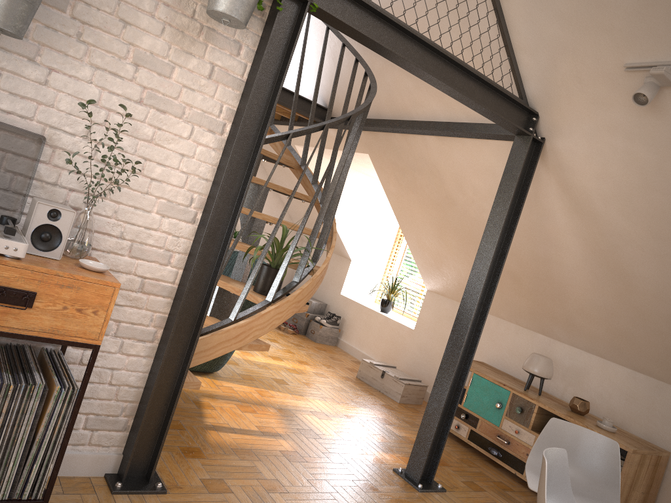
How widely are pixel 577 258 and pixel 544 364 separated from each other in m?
0.96

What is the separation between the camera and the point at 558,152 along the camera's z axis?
3.77 meters

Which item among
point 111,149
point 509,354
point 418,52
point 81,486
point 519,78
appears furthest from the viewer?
point 509,354

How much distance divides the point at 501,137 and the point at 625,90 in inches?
37.4

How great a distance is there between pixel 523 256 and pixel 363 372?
2.19 m

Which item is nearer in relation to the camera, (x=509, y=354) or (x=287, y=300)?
(x=287, y=300)

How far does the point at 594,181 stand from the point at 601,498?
6.30 ft

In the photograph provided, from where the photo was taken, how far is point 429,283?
628cm

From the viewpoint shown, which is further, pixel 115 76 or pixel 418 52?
pixel 418 52

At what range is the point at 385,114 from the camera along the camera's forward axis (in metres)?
5.02

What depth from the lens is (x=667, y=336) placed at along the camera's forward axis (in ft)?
13.1

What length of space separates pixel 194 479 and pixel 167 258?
1.13 m

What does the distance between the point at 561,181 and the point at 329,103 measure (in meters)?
1.82

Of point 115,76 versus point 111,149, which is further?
point 115,76

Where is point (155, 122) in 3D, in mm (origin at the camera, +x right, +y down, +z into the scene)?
(-770, -449, 2486)

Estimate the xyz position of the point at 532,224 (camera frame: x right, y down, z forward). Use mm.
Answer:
(1491, -14, 4395)

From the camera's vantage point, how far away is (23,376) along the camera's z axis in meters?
2.01

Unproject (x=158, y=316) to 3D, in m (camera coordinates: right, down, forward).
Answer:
(-0.81, 0.41, 2.65)

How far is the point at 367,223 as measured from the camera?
7640mm

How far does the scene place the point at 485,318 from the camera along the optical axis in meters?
3.77

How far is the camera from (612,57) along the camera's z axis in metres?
3.08

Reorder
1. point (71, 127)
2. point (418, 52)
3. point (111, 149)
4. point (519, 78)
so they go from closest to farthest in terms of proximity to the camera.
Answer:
1. point (111, 149)
2. point (71, 127)
3. point (418, 52)
4. point (519, 78)

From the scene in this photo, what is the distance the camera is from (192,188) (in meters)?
2.63
